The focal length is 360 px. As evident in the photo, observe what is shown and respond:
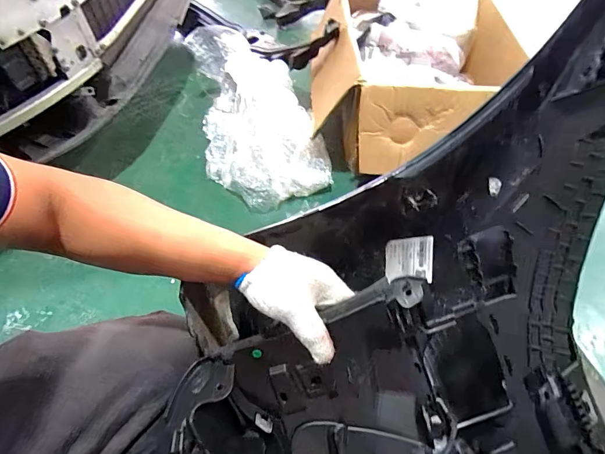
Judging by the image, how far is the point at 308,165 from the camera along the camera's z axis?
1012 millimetres

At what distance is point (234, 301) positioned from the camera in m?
0.518

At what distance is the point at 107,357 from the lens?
16.65 inches

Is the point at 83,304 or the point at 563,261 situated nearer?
the point at 563,261

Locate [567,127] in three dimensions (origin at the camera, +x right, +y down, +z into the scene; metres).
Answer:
(0.287, -0.108, 0.394)

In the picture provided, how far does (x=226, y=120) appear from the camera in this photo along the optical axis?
3.949 feet

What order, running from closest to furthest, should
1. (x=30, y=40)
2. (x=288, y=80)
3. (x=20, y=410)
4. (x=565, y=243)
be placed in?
(x=20, y=410) < (x=565, y=243) < (x=30, y=40) < (x=288, y=80)

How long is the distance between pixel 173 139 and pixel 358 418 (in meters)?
1.047

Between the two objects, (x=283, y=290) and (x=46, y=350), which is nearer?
(x=283, y=290)

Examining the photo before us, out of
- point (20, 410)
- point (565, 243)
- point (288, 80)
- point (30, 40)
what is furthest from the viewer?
point (288, 80)

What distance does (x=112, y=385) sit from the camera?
408mm

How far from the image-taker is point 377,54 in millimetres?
1148

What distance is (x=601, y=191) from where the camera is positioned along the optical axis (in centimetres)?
38.9

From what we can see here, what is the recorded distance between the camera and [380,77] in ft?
3.575

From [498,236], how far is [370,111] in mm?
590

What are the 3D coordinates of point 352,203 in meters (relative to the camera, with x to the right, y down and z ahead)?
(0.068, -0.032, 0.489)

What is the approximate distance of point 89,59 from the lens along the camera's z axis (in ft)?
3.083

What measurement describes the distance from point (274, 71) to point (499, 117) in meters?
0.822

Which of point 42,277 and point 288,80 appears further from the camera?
point 288,80

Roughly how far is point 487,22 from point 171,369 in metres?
1.369

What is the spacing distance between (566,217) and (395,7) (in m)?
1.147

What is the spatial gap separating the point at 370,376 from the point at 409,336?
0.220 ft

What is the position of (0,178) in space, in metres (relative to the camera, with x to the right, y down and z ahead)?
(-0.257, -0.041, 0.310)
